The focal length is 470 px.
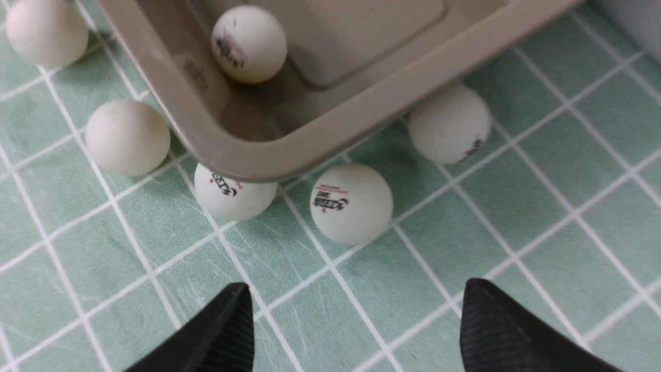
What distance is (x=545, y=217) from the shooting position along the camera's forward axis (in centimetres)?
25.0

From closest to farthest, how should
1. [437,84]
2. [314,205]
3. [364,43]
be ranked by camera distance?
[437,84]
[314,205]
[364,43]

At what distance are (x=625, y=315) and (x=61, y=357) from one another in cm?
29.0

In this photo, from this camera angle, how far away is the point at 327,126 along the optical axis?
179 mm

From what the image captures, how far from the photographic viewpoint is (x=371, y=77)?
28.2 centimetres

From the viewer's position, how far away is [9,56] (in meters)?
0.306

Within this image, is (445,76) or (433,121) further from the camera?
(433,121)

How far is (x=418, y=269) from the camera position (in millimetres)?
247

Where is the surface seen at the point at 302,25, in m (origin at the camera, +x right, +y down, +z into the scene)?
(-0.024, -0.107, 0.297)

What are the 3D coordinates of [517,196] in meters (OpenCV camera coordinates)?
(0.096, 0.001, 0.254)

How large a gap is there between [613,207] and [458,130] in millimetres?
95

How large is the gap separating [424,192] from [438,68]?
91 mm

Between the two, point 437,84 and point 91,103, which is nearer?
point 437,84

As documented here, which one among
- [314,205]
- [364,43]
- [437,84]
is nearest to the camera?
[437,84]

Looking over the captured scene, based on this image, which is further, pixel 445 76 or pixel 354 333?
pixel 354 333

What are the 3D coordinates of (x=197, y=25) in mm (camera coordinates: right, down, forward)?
(-87, -102, 285)

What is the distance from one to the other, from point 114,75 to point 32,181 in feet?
0.263

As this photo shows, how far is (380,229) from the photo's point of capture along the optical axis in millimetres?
235

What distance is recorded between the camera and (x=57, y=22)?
0.275m

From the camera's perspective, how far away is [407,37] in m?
0.287

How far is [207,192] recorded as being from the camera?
239 millimetres

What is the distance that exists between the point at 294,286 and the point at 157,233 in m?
0.084

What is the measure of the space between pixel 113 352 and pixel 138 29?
0.164 meters
